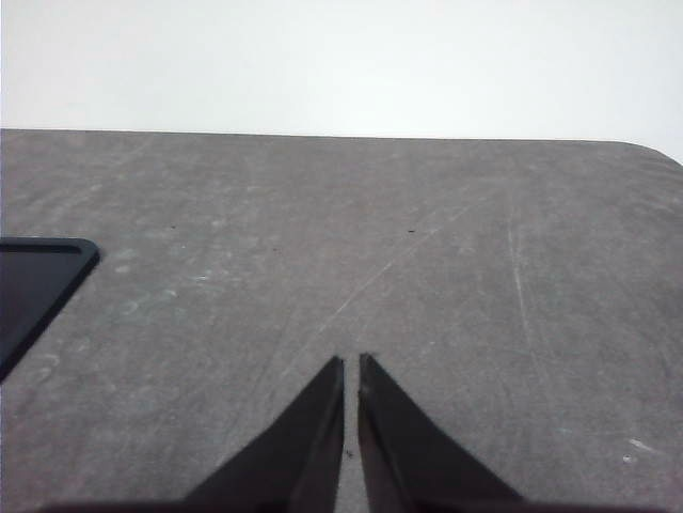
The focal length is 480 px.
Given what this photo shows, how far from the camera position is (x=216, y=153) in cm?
63.8

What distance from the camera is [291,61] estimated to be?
662 mm

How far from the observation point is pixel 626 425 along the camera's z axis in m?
0.274

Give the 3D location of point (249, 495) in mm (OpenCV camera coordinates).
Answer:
(-14, 33, 68)

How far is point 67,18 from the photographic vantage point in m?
0.632

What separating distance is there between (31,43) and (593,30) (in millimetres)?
752

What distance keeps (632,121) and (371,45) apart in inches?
15.61

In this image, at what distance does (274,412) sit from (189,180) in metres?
0.364

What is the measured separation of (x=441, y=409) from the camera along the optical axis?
0.916 ft

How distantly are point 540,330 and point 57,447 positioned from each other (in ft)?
0.998

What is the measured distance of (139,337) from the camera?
1.066 ft

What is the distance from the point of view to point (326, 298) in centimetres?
36.9

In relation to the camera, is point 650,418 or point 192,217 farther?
point 192,217

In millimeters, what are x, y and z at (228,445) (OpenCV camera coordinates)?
(-64, 100, 255)

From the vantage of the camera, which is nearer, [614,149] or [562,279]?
[562,279]

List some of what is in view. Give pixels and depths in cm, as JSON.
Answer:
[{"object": "tray", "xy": [37, 282], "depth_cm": 36.9}]

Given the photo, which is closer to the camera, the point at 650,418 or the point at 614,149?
the point at 650,418

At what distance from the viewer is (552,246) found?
448 millimetres
